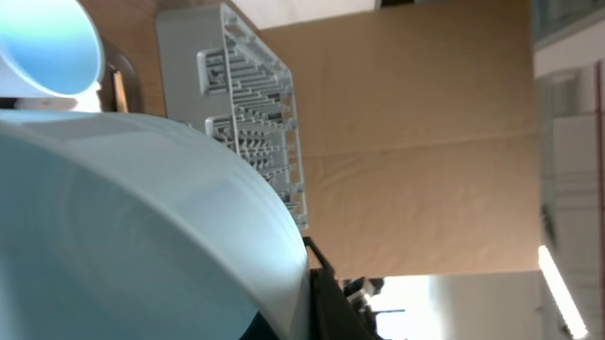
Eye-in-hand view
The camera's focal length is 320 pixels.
depth of point 91,76 (mm) ... 232
camera depth of point 47,56 (mm) ... 225
measured depth of point 584,267 (mm) ... 2716
direct distance point 244,63–point 47,56 (mm) ... 427
3D dist point 572,207 to point 91,76 (mm) ... 3537
point 487,73 camera range (mm) ... 877
